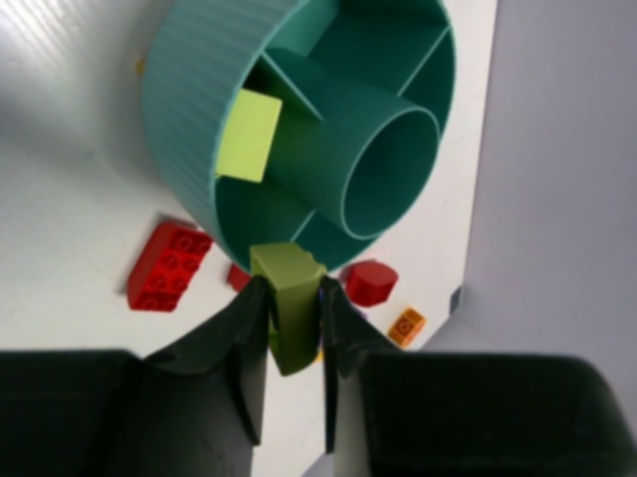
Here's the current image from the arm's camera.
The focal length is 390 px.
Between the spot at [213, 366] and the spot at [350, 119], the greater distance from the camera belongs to the spot at [350, 119].
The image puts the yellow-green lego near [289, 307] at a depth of 0.131 m.
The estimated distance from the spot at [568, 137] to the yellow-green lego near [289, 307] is 0.399 m.
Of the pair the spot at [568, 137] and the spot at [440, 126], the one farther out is the spot at [568, 137].
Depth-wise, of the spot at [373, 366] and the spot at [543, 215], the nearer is the spot at [373, 366].
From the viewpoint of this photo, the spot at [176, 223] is 0.255 m away.
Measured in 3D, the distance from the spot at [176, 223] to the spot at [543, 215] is 0.455 m.
